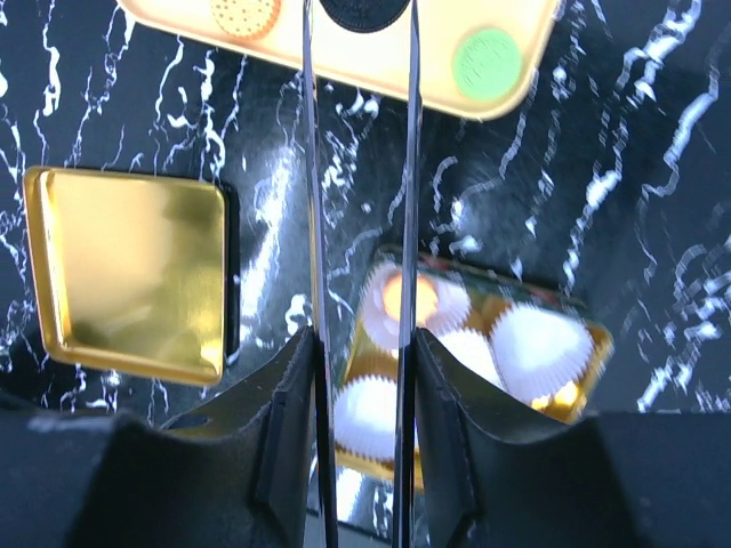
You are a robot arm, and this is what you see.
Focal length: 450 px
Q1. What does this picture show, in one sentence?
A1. It shows a gripper above a black marble-patterned surface with trays, fluted paper cups and colourful round items.

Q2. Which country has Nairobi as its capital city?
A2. Kenya

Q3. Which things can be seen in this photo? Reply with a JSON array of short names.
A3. ["empty gold tray", "gold tray with white paper cups", "peach-coloured tray", "orange round item", "green round item", "dark round item", "small orange item in a paper cup", "black marble-patterned surface", "gripper"]

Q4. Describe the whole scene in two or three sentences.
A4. A gripper with two long, thin fingers reaches over a black surface with white marble veins. An empty gold tray sits on the left, and another gold tray holding white fluted paper cups is at the lower right, with a small orange item in one cup. At the top, a peach-coloured tray has orange and green round items on it, and a dark round item is near the fingers.

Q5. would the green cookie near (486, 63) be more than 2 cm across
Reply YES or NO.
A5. YES

